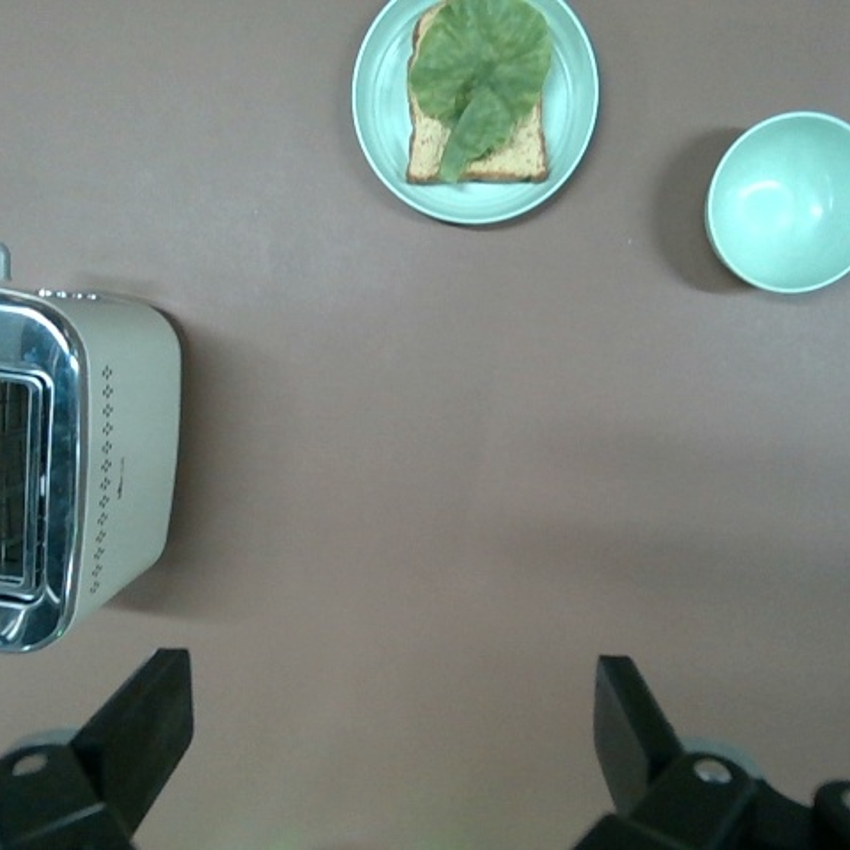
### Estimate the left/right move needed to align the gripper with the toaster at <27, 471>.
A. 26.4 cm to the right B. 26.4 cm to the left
B

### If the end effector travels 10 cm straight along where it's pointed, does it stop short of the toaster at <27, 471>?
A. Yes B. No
A

